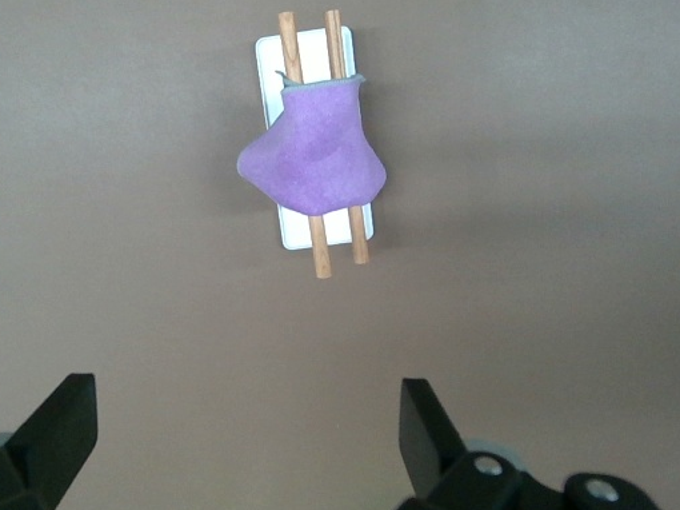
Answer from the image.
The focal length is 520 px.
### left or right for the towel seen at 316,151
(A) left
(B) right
B

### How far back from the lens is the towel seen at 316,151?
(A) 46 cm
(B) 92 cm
A

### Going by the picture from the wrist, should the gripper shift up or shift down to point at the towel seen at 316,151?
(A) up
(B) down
A

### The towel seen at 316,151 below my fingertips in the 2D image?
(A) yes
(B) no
B

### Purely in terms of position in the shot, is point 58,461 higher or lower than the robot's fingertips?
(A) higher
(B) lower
B

